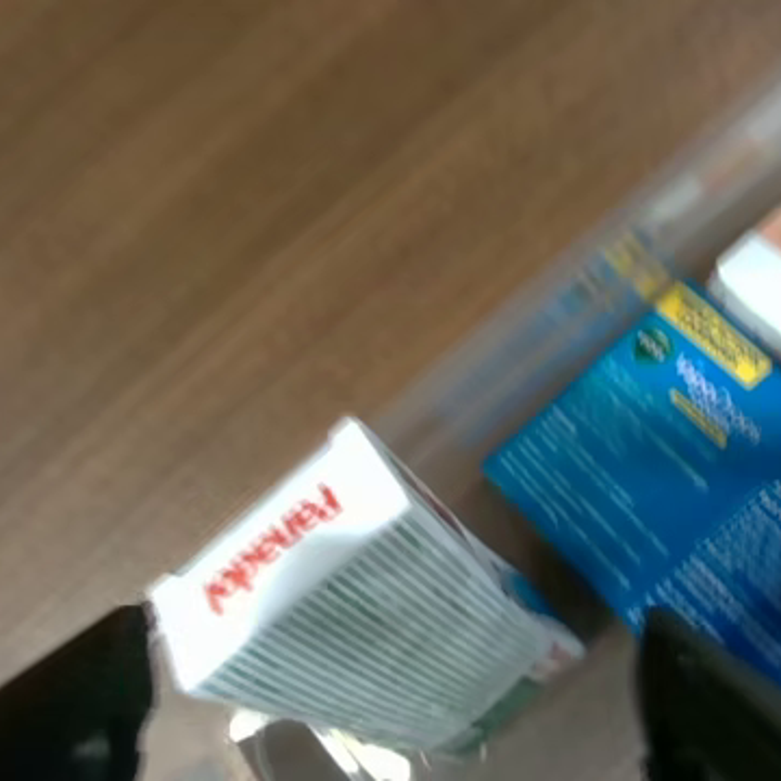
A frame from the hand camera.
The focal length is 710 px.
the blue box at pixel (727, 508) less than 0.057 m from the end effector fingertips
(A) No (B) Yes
(A)
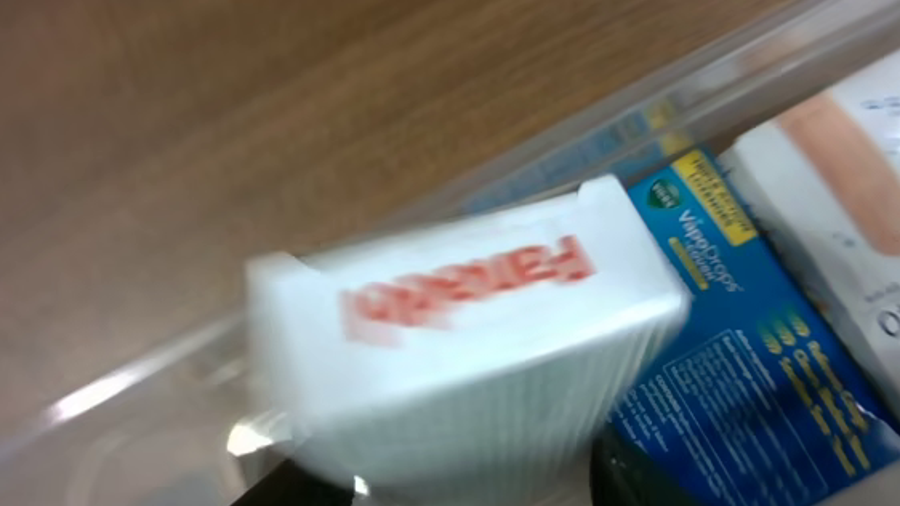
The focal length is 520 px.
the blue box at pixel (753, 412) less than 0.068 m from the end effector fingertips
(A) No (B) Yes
(A)
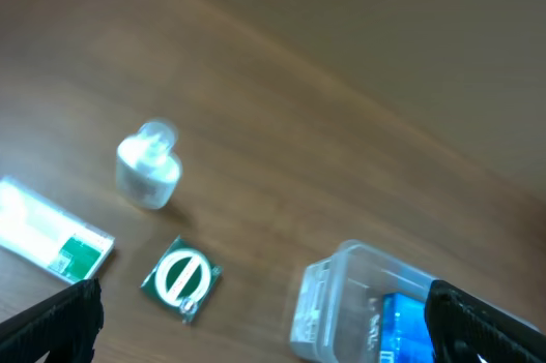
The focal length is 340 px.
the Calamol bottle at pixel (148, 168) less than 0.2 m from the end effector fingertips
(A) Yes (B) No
(B)
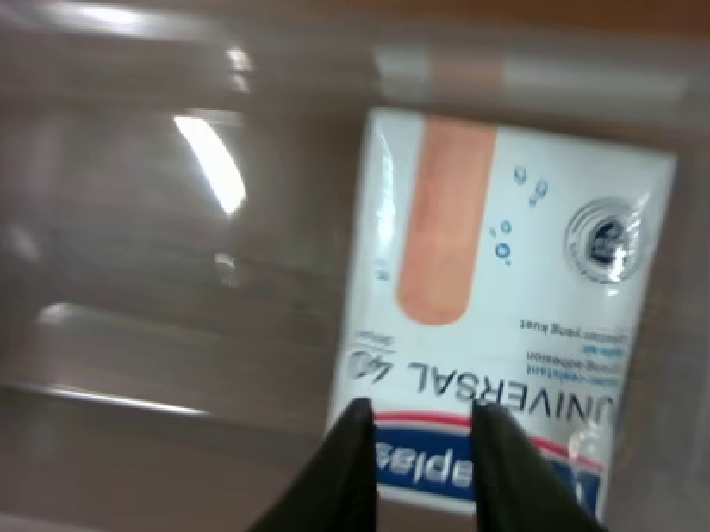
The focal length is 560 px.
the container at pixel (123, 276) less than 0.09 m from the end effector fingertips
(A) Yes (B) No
(B)
